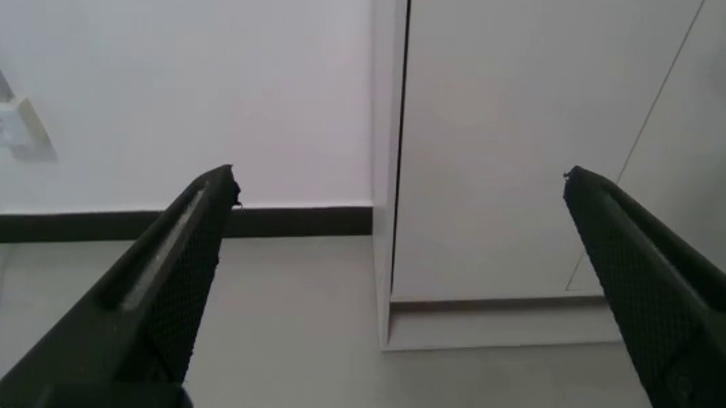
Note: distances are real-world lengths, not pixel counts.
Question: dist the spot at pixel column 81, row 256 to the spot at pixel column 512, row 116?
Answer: 27.5 inches

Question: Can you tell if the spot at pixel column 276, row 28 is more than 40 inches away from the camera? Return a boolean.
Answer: False

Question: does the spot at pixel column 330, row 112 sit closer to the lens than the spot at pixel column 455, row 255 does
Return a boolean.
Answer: False

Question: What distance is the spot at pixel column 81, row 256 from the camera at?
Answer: 28.1 inches

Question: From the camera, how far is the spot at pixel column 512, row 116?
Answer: 14.3 inches

